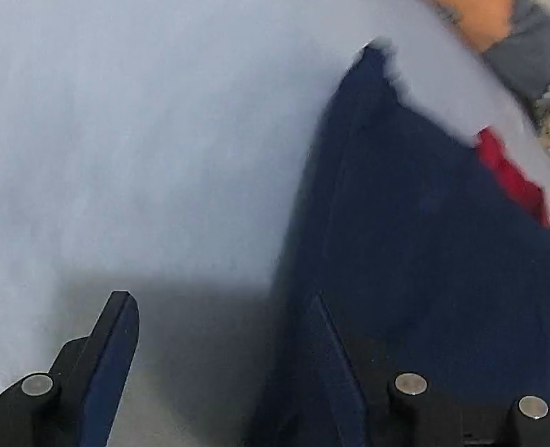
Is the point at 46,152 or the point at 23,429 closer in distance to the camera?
the point at 23,429

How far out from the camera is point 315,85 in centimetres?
27.5

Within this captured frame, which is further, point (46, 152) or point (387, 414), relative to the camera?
point (46, 152)

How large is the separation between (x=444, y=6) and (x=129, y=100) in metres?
0.579

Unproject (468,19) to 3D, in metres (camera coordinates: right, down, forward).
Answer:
(0.312, -0.309, 0.565)

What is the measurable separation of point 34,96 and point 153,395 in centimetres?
12.8

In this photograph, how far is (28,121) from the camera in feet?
0.482

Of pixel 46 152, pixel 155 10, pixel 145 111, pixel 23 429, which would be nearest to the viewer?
pixel 23 429

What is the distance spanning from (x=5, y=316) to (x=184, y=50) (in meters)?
0.164

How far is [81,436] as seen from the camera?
0.066 meters

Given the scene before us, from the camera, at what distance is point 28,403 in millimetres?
66

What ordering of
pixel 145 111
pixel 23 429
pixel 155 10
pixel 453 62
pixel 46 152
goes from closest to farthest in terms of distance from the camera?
pixel 23 429 → pixel 46 152 → pixel 145 111 → pixel 155 10 → pixel 453 62

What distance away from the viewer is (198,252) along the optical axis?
17.1cm

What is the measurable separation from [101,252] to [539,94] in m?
0.729

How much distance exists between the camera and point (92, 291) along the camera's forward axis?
13.9 centimetres

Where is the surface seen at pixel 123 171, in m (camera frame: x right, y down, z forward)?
(-0.061, -0.021, 0.165)

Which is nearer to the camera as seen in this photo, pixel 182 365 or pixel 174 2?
pixel 182 365

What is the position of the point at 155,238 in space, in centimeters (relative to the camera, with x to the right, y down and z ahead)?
(-4.6, 0.6, 16.2)

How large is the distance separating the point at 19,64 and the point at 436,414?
19.3cm

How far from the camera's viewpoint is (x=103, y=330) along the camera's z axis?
93mm

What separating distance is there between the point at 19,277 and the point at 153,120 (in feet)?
0.310

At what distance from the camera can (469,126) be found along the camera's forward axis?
42.2 centimetres

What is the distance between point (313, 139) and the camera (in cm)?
24.7
